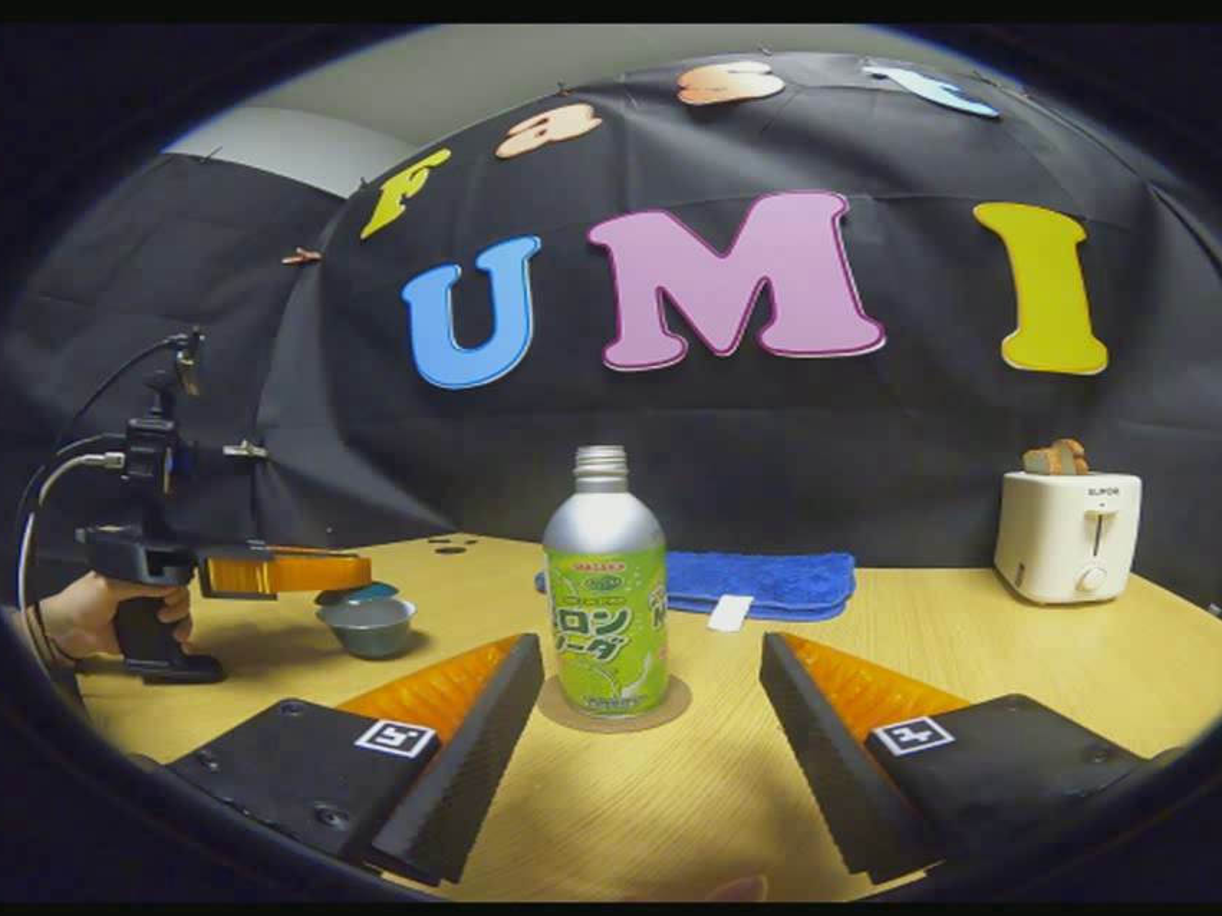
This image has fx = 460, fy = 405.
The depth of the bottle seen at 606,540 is 227 mm.
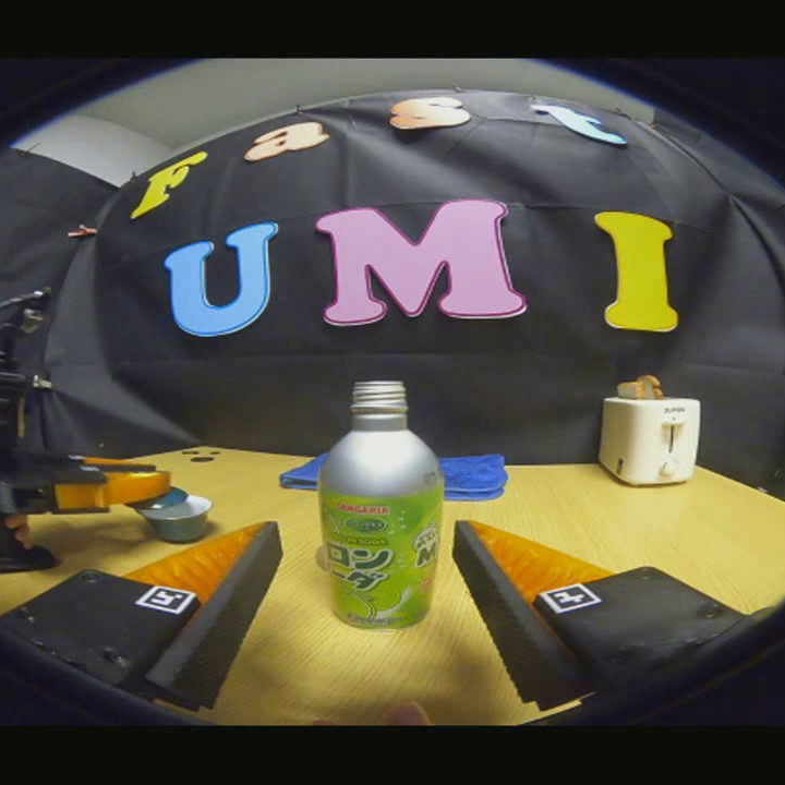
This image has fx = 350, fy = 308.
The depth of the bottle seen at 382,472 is 176 mm.
